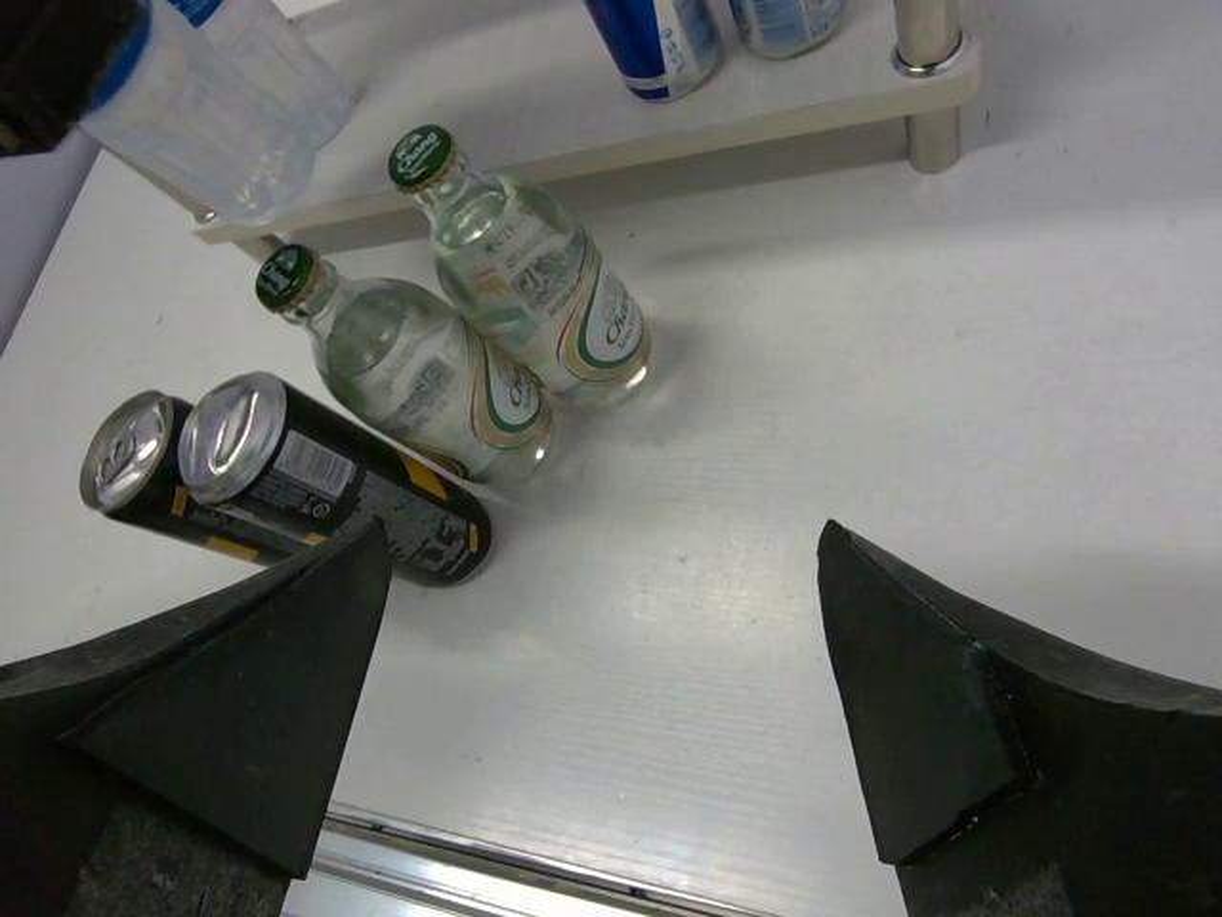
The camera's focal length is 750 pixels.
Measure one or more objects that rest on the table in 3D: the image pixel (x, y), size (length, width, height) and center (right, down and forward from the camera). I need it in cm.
1. clear glass bottle: [508, 255]; [5.4, 4.0, 16.7]; [-2.9, -6.9, 33.1] cm
2. clear glass bottle: [392, 352]; [5.8, 3.9, 16.7]; [-7.7, -3.2, 33.8] cm

